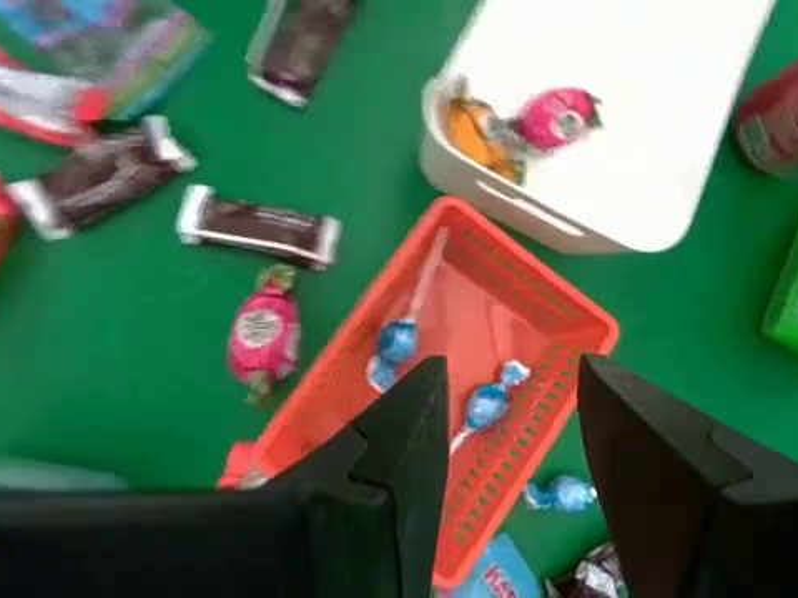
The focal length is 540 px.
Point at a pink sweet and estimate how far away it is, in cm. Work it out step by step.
Pixel: (266, 329)
Edge pixels: (255, 404), (274, 266)
Apparent size = sqrt((274 - 255)^2 + (404 - 266)^2) = 139 px
Physical size ≈ 7.2 cm
Distance = focal length * physical size / apparent size = 540 * 7.2 / 139 = 28.0 cm
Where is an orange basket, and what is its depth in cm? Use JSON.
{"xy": [506, 313], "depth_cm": 31.7}
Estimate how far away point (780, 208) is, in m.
0.367
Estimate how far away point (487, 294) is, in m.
0.315
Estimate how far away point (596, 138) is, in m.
0.333
